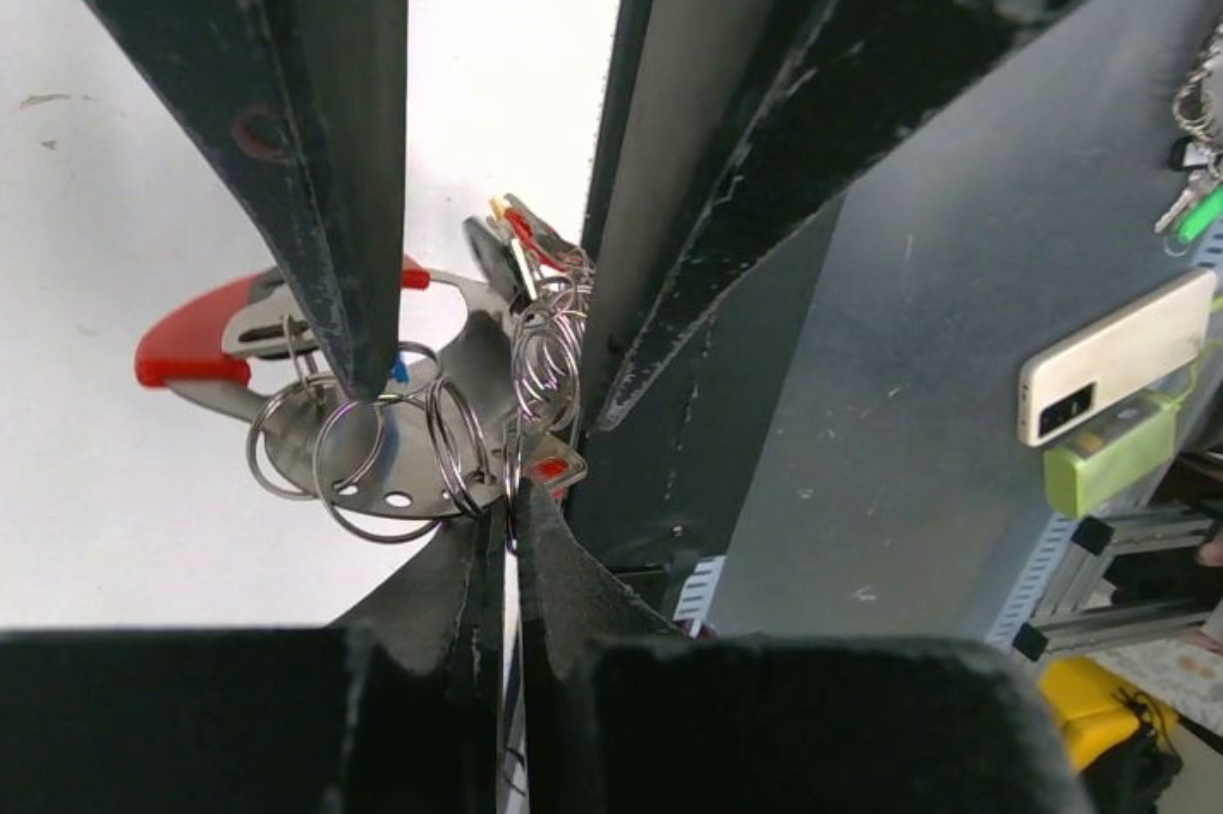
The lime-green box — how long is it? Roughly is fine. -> Approx. 116 millimetres
